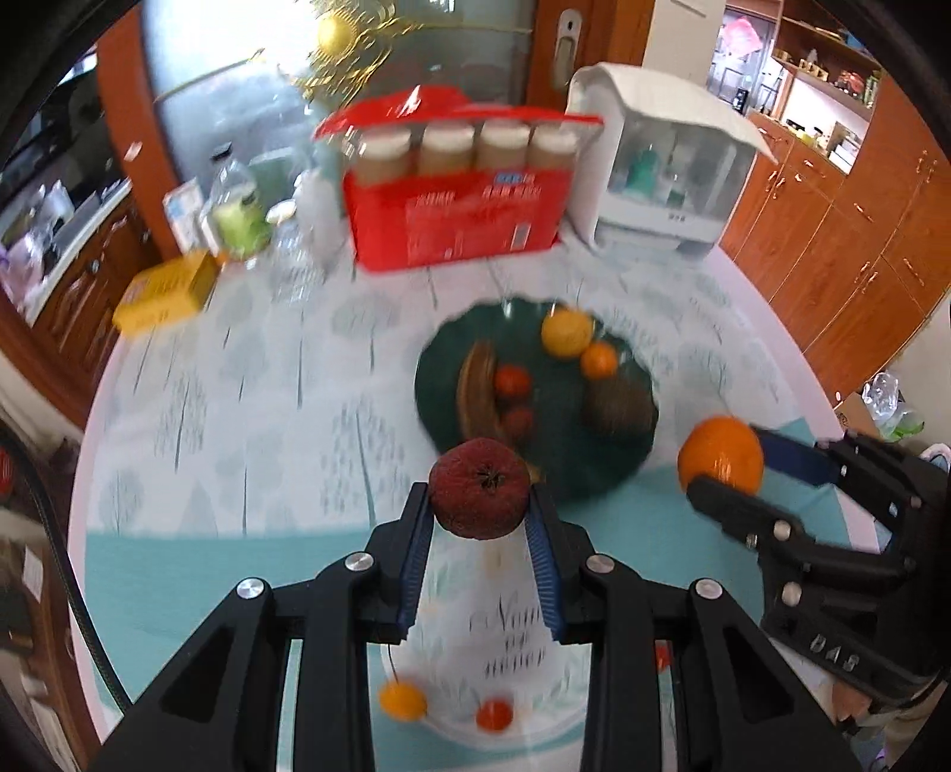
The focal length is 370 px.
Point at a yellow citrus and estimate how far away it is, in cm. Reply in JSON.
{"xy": [568, 334], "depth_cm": 35.0}
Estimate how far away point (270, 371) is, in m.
0.362
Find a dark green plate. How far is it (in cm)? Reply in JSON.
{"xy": [440, 380], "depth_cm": 34.0}
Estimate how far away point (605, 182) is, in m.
0.389
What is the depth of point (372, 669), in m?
0.223
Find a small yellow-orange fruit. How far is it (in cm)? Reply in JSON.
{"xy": [403, 701], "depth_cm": 19.2}
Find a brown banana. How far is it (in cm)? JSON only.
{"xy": [476, 386], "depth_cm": 32.4}
